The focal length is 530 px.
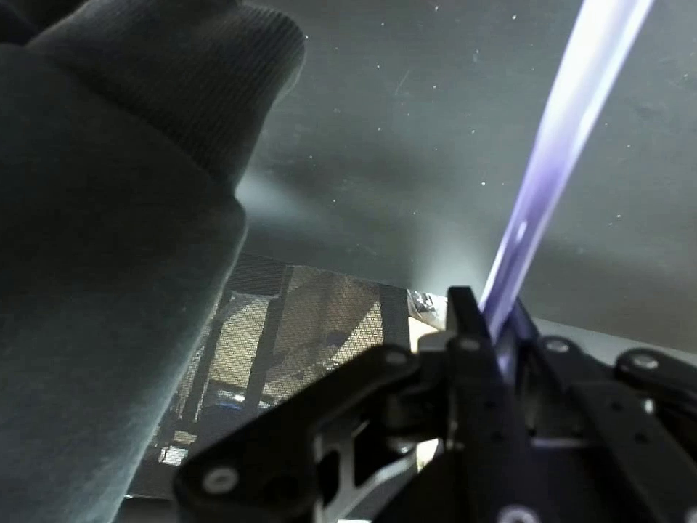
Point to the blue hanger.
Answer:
(546, 175)

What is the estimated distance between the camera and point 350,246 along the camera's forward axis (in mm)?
570

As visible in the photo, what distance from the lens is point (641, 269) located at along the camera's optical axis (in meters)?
0.509

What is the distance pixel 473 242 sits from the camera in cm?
52.3

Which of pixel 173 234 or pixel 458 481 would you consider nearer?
pixel 458 481

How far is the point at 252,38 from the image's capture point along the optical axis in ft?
0.577

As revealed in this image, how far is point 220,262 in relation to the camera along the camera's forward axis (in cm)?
17.1

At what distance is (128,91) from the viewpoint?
0.151 metres

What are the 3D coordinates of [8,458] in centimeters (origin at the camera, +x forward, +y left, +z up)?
(12.5, 7.6, -4.4)

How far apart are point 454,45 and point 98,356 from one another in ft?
0.936

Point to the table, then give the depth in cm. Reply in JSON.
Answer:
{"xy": [386, 146], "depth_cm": 42.7}

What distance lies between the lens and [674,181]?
39.8 cm

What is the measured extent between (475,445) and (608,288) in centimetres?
53.1

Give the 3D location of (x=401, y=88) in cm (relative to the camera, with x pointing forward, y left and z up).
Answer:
(37.3, -3.7, 12.2)

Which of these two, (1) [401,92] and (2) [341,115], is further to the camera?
(2) [341,115]

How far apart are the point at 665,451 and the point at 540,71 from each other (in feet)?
1.013

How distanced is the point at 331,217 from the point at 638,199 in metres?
0.276

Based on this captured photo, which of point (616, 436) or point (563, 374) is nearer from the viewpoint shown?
point (616, 436)

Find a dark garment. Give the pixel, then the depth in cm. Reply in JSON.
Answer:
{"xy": [88, 254], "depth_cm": 13.5}

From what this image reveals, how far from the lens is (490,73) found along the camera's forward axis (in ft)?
1.140
